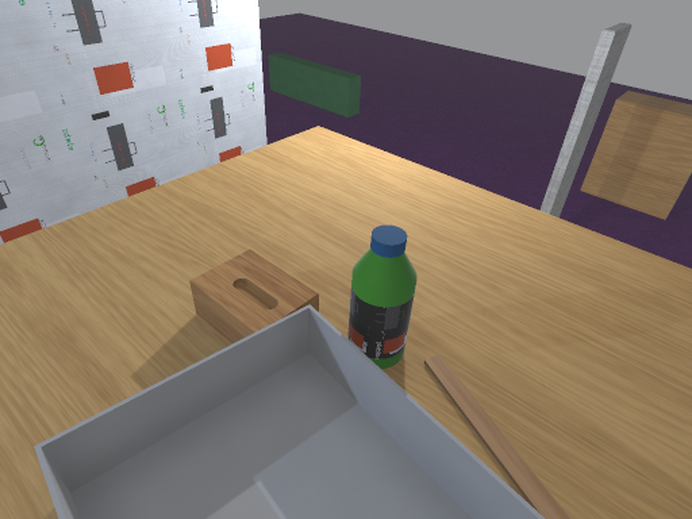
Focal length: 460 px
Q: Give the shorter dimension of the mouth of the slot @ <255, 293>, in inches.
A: 0.7 inches.
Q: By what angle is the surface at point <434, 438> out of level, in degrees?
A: 90°.
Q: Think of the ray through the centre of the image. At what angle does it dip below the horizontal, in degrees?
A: 37°.
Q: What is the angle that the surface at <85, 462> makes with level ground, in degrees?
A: 90°.
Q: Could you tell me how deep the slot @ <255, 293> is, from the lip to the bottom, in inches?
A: 0.2 inches.
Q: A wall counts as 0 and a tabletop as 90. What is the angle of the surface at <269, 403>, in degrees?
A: 90°.
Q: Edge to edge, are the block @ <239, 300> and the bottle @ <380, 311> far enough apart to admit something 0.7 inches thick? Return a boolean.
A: True
